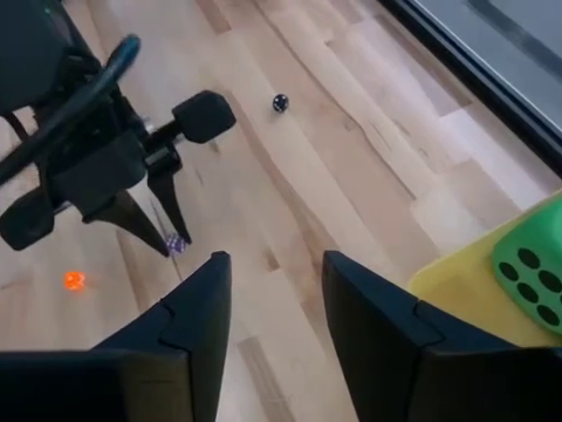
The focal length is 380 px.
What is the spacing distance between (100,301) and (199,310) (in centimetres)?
31.1

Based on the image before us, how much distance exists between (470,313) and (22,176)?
18.30 inches

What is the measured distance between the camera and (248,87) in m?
0.445

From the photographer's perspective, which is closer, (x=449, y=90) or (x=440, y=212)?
(x=440, y=212)

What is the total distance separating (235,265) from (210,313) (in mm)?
278

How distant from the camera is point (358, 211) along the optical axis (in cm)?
36.8

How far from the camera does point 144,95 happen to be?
17.61 inches

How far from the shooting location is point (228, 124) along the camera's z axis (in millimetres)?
277

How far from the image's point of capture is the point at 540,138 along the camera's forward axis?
1.244 feet

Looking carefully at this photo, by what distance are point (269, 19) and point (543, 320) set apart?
441mm

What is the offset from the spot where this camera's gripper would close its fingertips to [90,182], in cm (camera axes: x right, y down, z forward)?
(-11.4, -3.5, 10.8)

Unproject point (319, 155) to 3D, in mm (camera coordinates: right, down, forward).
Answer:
(38, -57, 398)

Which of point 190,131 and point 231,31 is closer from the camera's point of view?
point 190,131

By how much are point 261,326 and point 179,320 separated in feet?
0.878

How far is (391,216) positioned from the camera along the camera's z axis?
364 mm

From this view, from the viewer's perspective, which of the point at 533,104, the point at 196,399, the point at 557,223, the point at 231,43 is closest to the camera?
the point at 196,399

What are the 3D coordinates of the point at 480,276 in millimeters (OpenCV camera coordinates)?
(167, 55, 336)

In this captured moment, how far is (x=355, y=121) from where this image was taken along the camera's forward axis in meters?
0.416

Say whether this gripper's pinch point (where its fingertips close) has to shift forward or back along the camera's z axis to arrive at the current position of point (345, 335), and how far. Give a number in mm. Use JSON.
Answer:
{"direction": "back", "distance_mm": 20}

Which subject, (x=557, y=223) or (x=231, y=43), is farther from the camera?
(x=231, y=43)

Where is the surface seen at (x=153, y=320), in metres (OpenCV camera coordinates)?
(-0.022, 0.019, 0.066)

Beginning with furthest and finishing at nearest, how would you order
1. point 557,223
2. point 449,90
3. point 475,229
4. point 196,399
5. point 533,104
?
point 449,90, point 533,104, point 475,229, point 557,223, point 196,399

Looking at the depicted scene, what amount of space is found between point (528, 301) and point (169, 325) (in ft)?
1.056

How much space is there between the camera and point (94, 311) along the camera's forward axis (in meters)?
0.332

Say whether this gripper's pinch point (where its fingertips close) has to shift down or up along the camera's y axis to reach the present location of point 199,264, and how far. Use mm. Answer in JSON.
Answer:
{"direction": "down", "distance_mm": 31}

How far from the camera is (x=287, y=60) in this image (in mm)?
462

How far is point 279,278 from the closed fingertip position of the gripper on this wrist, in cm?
23.5
